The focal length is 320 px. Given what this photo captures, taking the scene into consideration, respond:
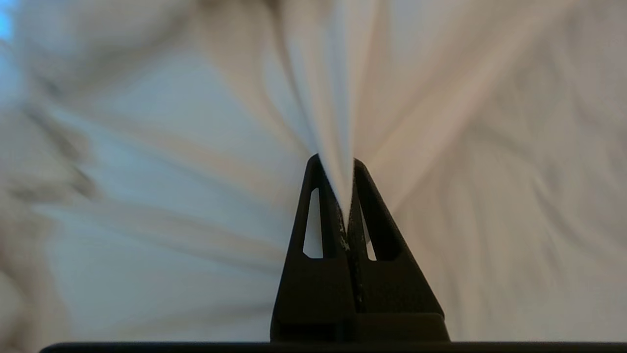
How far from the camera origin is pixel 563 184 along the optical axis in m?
0.261

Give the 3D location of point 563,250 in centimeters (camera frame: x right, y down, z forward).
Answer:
(20.3, 5.9, 25.7)

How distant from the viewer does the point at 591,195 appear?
0.261 meters

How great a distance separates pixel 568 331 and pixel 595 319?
0.074ft

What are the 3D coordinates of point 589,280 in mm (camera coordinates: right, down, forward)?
(219, 81, 251)

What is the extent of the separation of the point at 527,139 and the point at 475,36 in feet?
0.313

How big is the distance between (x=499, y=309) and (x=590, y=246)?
91 millimetres

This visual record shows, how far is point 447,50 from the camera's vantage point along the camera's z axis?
9.12 inches

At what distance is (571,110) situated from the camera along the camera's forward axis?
0.251 meters

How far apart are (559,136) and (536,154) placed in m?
0.024

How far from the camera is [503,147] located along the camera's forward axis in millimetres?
258

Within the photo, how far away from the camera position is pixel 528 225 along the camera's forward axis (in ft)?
0.838

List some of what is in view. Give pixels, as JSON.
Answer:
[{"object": "duvet", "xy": [323, 73]}]

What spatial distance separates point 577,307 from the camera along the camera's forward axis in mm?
248

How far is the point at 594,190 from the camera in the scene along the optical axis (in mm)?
261
